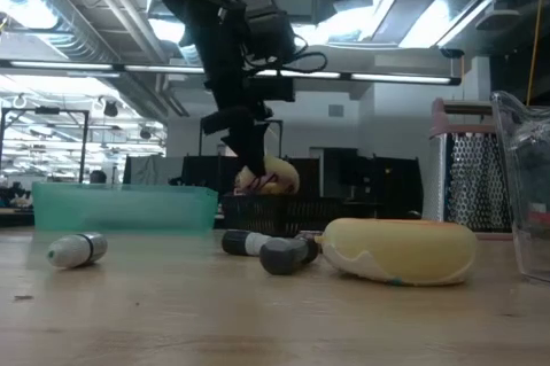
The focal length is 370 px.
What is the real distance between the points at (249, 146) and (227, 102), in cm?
6.5
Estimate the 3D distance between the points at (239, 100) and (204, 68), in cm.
6.6
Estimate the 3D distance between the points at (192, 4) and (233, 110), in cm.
16.1
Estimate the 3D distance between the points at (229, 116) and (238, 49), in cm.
12.1
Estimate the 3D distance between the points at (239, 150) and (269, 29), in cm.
17.0
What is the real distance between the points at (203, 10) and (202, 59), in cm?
5.9
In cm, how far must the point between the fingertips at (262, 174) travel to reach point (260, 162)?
2.3
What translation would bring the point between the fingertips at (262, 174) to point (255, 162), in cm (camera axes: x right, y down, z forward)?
-0.9, -1.7, -1.4
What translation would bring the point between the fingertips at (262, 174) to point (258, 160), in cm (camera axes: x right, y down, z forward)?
-0.4, -2.1, -1.6
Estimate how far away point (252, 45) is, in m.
0.511
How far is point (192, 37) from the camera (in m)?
0.482
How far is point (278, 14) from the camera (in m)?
0.524
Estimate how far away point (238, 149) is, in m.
0.511
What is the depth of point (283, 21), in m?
0.517
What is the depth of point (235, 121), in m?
0.429
